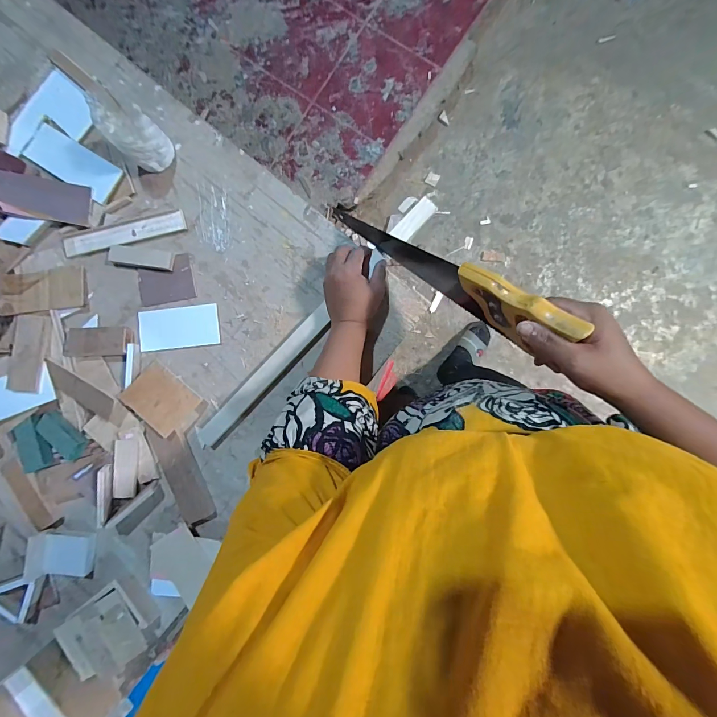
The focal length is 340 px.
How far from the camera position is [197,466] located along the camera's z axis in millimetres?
535

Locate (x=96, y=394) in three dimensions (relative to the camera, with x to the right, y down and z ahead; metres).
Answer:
(-0.407, 0.055, 0.532)

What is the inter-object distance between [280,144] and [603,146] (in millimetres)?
1060

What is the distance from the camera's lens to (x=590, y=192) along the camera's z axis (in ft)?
3.720

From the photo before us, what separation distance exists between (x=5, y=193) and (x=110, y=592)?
2.101 feet

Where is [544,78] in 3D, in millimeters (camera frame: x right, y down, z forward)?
(615, -926, 1133)

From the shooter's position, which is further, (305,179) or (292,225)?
(305,179)

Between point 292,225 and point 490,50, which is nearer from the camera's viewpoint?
point 292,225

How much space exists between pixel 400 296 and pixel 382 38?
3.460 ft

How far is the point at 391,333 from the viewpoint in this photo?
525 millimetres

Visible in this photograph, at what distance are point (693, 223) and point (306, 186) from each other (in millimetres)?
1256

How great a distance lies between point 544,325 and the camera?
31.4 centimetres

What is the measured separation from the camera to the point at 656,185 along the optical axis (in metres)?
1.097

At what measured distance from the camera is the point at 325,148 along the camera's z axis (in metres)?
1.104

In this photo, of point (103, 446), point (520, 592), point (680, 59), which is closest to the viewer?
point (520, 592)

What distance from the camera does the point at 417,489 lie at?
23.3 cm

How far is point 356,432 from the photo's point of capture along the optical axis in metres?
0.367

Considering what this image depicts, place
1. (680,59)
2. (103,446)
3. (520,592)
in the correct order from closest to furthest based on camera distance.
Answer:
(520,592) → (103,446) → (680,59)

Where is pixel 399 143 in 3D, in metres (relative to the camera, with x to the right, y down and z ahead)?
(0.130, -0.688, 1.097)

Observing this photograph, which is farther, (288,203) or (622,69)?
(622,69)

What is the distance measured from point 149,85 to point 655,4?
1.530 meters

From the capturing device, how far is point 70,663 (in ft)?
1.696

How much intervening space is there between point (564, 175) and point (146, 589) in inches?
60.05
